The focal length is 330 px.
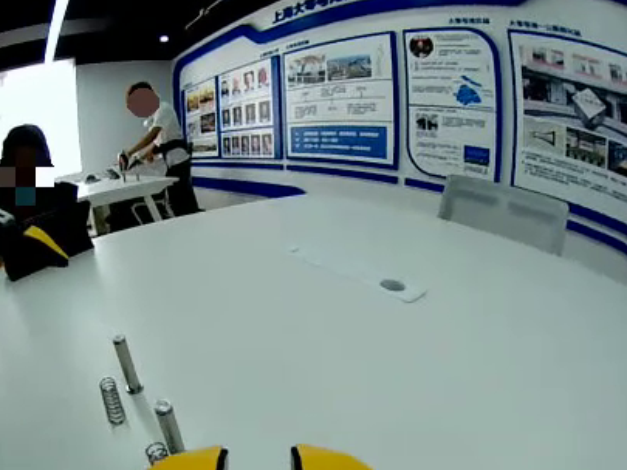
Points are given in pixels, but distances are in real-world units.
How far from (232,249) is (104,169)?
4.469 metres

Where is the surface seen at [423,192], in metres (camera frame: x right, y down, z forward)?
(0.777, -0.318, 2.213)

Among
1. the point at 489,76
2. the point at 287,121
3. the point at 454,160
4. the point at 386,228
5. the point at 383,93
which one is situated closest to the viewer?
the point at 386,228

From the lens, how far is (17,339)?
284mm

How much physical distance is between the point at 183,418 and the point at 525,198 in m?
1.009

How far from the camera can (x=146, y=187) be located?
2.092 m

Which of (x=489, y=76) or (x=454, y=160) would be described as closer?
(x=489, y=76)

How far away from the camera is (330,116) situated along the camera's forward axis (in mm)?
2654

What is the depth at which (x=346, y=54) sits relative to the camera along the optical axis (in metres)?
2.377

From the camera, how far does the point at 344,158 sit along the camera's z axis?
2.662 metres

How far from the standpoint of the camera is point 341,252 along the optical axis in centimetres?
62.8

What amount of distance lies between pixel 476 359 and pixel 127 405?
1.172 ft

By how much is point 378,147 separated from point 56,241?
7.346 feet

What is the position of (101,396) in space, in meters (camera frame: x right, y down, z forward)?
(-0.192, 0.143, 0.224)

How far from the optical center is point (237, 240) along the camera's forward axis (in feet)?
2.280

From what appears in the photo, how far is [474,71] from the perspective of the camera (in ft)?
5.734

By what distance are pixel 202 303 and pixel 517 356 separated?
41.1 centimetres

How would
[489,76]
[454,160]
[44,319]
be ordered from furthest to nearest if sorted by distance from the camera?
[454,160] → [489,76] → [44,319]

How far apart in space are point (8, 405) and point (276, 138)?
3206 mm

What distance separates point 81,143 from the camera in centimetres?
363.8

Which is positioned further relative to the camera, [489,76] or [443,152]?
[443,152]

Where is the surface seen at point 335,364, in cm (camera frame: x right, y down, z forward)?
(2.4, 12.5, 30.2)

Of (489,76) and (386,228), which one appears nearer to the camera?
(386,228)
